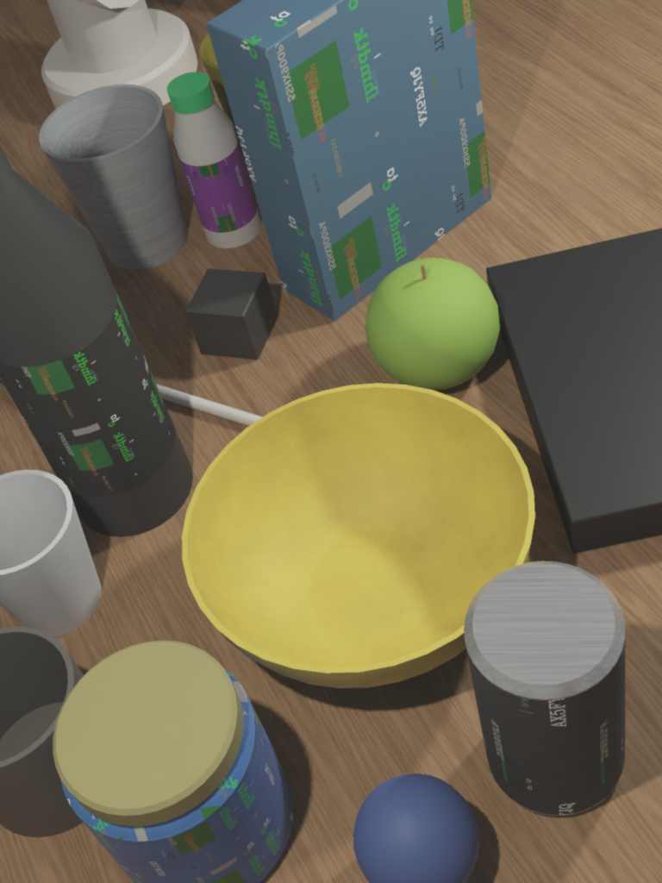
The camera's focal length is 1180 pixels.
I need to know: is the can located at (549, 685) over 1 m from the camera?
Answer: No.
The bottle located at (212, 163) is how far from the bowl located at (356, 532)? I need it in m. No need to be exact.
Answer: The Euclidean distance from the bowl located at (356, 532) to the bottle located at (212, 163) measures 0.30 m.
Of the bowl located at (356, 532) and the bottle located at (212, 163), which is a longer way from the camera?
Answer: Between the bowl located at (356, 532) and the bottle located at (212, 163), the one lying at greater depth is the bottle.
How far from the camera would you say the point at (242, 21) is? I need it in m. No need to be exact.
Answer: The distance from the camera to the point at (242, 21) is 0.68 m.
